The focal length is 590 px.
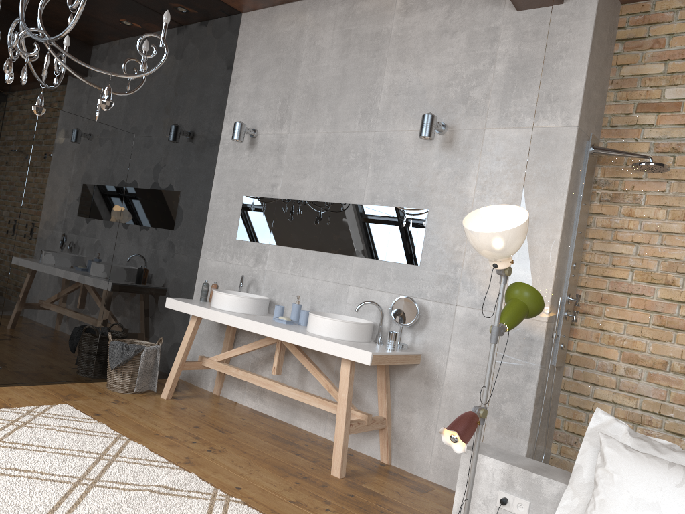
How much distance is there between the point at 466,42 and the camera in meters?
3.91

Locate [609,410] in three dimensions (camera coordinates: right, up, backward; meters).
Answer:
(1.14, -0.65, -2.52)

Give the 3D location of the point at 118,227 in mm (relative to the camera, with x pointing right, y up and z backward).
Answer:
(-1776, 236, -4710)

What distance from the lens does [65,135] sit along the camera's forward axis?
4304 millimetres

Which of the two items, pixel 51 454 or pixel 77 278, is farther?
pixel 77 278

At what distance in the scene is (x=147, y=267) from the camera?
4950mm

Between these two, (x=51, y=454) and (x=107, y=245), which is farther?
(x=107, y=245)

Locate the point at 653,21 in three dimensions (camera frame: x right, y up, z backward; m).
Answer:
(1.37, 1.04, -2.61)

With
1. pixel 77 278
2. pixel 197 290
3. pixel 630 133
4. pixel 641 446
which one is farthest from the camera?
pixel 197 290

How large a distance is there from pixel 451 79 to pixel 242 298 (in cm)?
212

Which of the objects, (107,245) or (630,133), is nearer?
(630,133)

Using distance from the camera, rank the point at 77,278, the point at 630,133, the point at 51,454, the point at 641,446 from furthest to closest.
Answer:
1. the point at 77,278
2. the point at 51,454
3. the point at 630,133
4. the point at 641,446

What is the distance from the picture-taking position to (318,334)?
149 inches

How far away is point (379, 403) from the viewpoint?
3914mm

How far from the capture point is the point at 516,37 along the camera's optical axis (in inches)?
145

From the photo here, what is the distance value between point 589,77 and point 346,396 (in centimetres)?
217

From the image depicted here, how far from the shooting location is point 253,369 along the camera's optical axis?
476 centimetres

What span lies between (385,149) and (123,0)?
233cm

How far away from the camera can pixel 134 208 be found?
480 centimetres

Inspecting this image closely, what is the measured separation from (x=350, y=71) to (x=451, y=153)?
1174 mm

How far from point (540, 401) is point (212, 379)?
3.12 meters

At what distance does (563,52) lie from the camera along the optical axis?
284 cm

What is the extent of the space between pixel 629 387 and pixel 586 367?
0.60 ft
